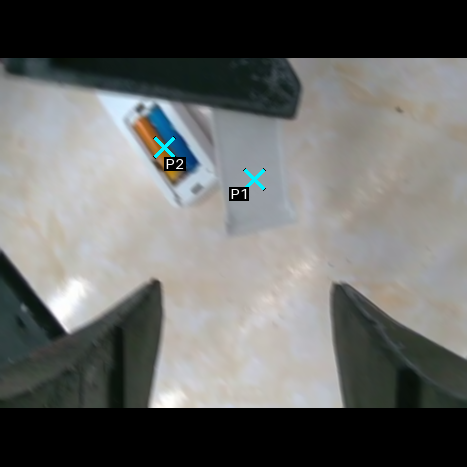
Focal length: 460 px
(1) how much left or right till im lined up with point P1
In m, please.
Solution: 0.003 meters right
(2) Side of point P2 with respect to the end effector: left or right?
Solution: Left
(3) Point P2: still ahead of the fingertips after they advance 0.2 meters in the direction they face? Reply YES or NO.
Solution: NO
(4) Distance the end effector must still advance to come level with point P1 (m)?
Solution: About 0.035 meters
